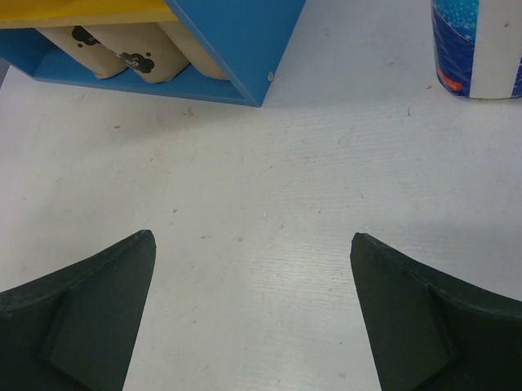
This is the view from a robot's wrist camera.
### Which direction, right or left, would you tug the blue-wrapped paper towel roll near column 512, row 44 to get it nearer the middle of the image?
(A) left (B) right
A

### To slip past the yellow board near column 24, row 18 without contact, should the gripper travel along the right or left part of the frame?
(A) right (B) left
A

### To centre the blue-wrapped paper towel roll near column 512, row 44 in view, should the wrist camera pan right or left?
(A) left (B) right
B

